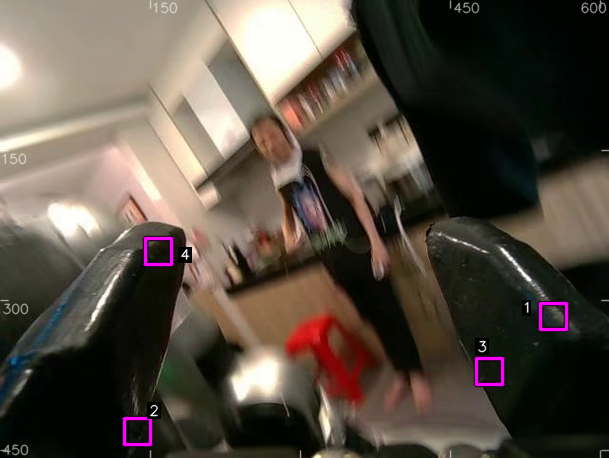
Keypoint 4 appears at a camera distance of 79 mm.
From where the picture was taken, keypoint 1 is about 61 mm away.
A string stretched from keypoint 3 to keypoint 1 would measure 22 mm.
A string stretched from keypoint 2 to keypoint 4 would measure 34 mm.
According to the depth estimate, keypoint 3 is 77 mm from the camera.
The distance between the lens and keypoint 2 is 71 mm.
